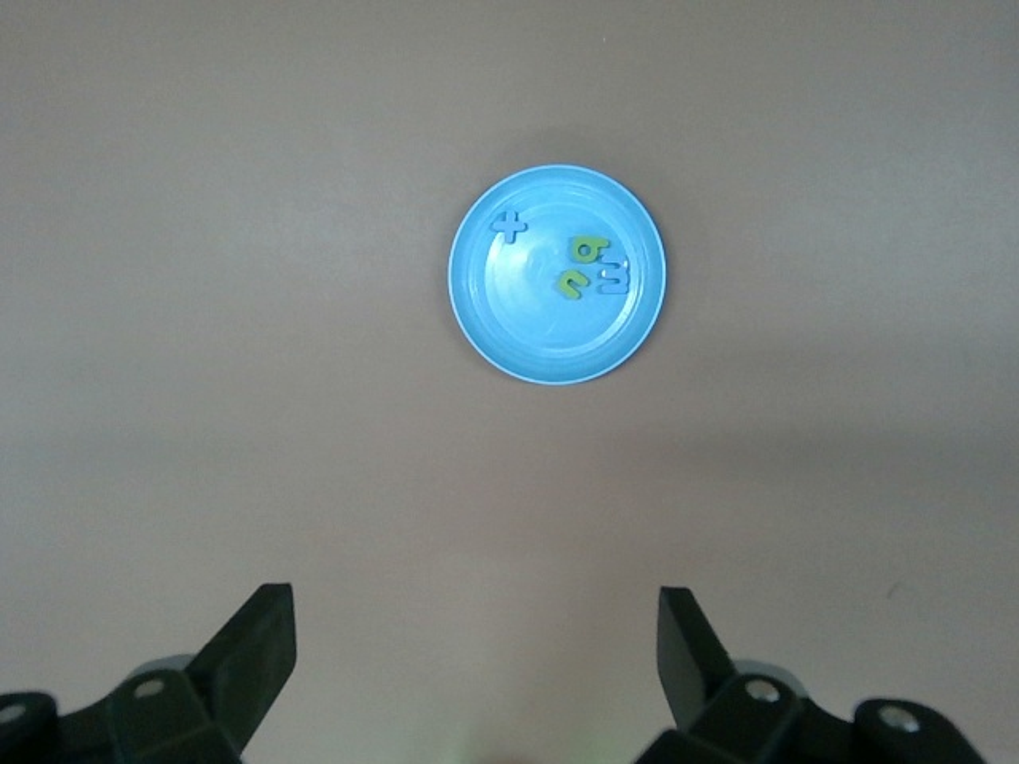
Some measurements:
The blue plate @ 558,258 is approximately 19.8 cm in width.
